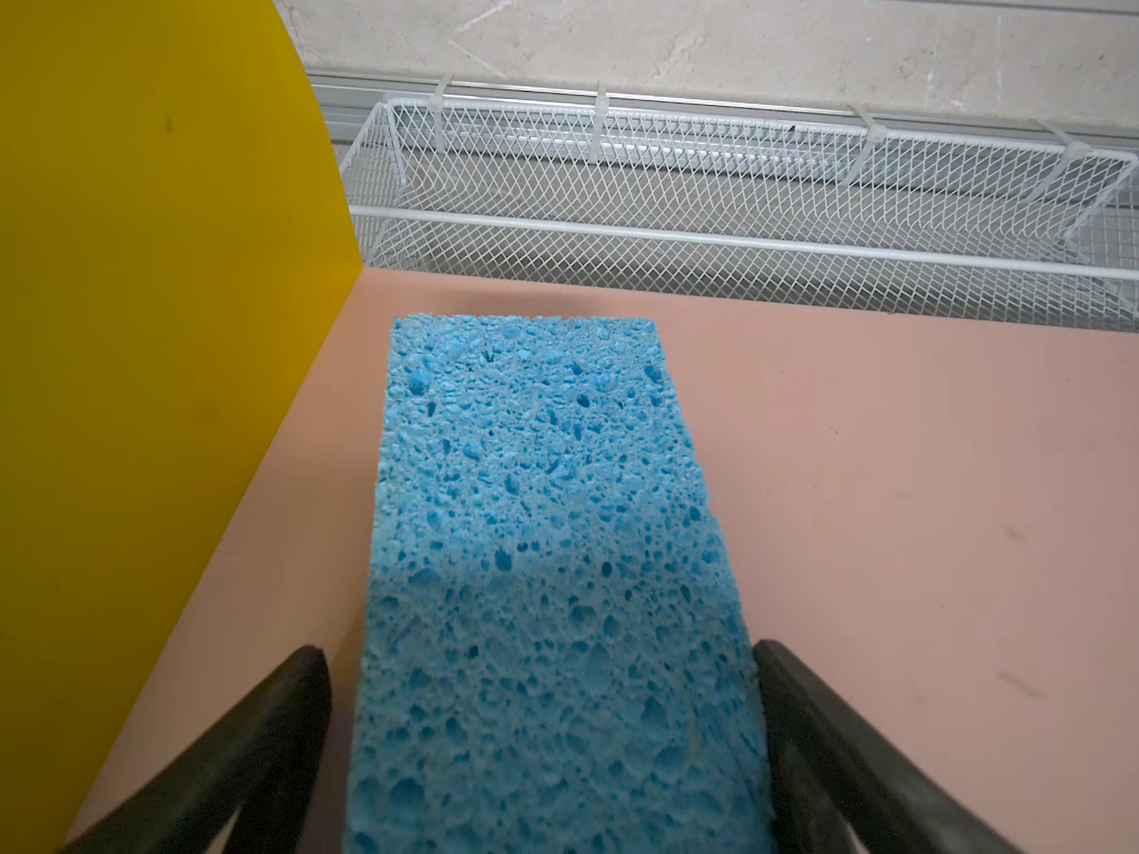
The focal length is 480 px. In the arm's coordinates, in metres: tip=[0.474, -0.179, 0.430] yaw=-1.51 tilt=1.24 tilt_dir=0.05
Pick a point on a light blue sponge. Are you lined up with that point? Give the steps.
Light blue sponge: at (517, 493)
Spot straight below the gripper: (532, 694)
Error right in the picture ≈ -0.004 m
Error up in the picture ≈ 0.027 m
Picture right, in the arm's axes = (cos(yaw), sin(yaw)) = (cos(-1.51), sin(-1.51)) = (0.061, -0.998)
Picture up, in the arm's axes = (-sin(yaw), cos(yaw)) = (0.998, 0.061)
Move = error right × picture right + error up × picture up = -0.004 × (0.061, -0.998) + 0.027 × (0.998, 0.061) = (0.027, 0.006) m
Goal = tip + move = (0.474, -0.179) + (0.027, 0.006) = (0.501, -0.173) m
Length of the move = √(0.027² + 0.006²) = 0.028 m
Lined up (within 0.02 m)? 0.028 ≥ 0.02, so no
